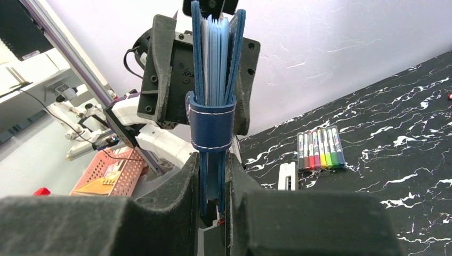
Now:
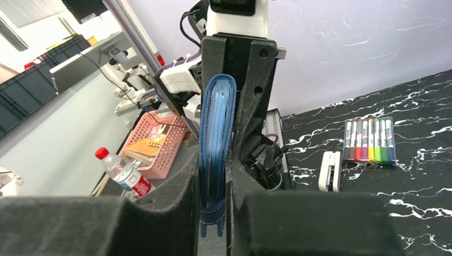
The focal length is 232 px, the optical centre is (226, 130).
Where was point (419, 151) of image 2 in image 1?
[363, 152]
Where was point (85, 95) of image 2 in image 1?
[35, 145]
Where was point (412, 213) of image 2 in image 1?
hidden
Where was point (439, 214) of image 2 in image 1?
[388, 206]
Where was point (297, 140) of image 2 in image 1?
[255, 158]
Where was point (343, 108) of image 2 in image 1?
[294, 123]
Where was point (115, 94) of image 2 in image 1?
[67, 136]
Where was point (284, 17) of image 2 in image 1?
hidden
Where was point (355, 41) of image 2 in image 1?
[295, 63]
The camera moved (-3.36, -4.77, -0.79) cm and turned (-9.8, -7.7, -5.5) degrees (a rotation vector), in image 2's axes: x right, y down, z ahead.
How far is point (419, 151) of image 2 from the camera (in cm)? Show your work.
Same point in image 1: (363, 152)
Lens distortion: small
Corrected for the turn = (363, 152) rotated by (9.8, 7.7, 5.5) degrees = (407, 128)
Parallax in y = 128 - 151 = -23 px
Pixels from centre = 128 - 130 = -2 px
Depth = (focal length · move down - pixels from centre · move ahead) / parallax = (232 · (-4.77) - (-2) · (-0.79)) / (-23) = (-1106.64 - 1.58) / (-23) = -1108.22 / (-23) = 48.2 cm
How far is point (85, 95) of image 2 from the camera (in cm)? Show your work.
Same point in image 1: (35, 145)
Lens distortion: small
Corrected for the turn = (35, 145) rotated by (9.8, 7.7, 5.5) degrees = (82, 90)
Parallax in y = 90 - 95 = -5 px, too small to triangulate
Depth by eye ≈ 241.0 cm
